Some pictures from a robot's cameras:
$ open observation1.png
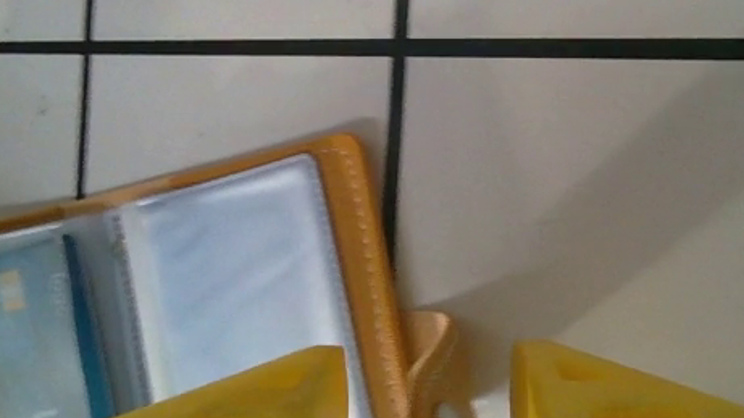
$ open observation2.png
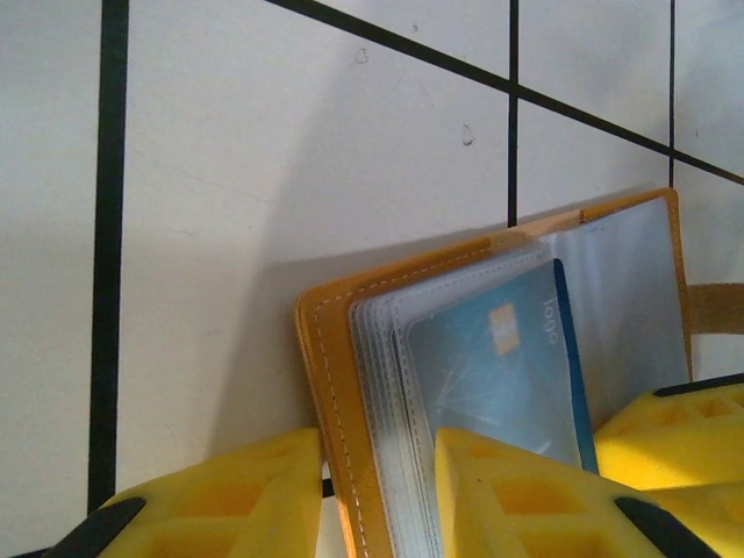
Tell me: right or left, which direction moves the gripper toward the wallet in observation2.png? right
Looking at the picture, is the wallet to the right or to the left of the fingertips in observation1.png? left
